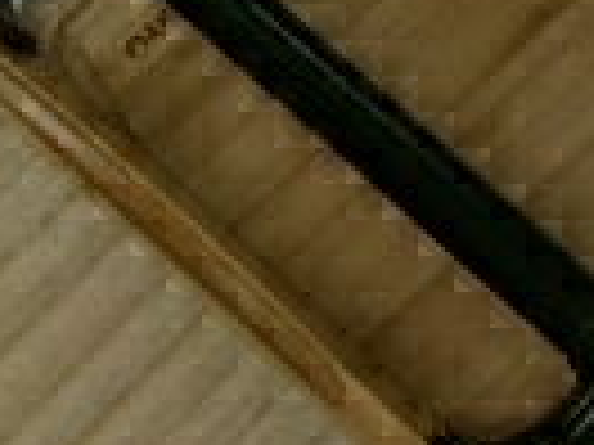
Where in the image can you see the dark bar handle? (366, 146)
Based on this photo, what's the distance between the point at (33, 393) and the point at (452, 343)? 13.5 centimetres
